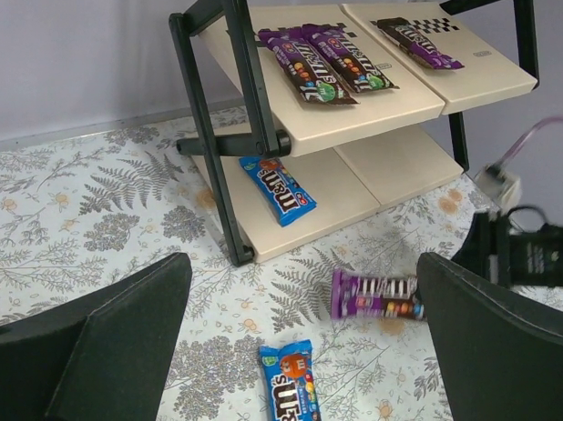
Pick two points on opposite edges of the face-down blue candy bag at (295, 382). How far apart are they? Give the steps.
True size ~ 5.1 cm
Endpoints: (267, 386), (313, 380)
Size in pixels = sqrt((313 - 267)**2 + (386 - 380)**2) = 46 px
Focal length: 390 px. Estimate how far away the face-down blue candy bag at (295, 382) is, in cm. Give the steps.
Distance = focal length * true size / size in pixels = 390 * 5.1 / 46 = 43.2 cm
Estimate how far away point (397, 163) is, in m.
0.72
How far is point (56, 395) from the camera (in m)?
0.07
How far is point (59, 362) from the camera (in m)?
0.07
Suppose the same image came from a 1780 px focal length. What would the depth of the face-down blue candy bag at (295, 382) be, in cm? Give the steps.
Distance = focal length * true size / size in pixels = 1780 * 5.1 / 46 = 197.3 cm
